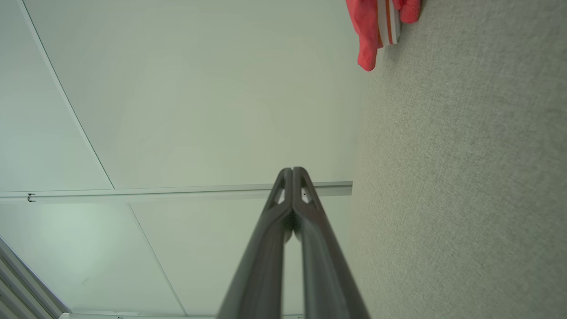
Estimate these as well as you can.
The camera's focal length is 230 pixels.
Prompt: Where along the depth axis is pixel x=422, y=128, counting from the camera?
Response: 183 millimetres

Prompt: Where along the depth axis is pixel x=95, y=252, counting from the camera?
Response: 717 millimetres

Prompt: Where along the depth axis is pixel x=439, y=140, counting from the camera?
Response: 165 millimetres

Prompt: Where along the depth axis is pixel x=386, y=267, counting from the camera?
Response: 265 millimetres

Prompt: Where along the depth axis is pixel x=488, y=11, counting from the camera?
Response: 115 millimetres

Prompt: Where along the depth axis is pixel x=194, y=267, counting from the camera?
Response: 784 millimetres

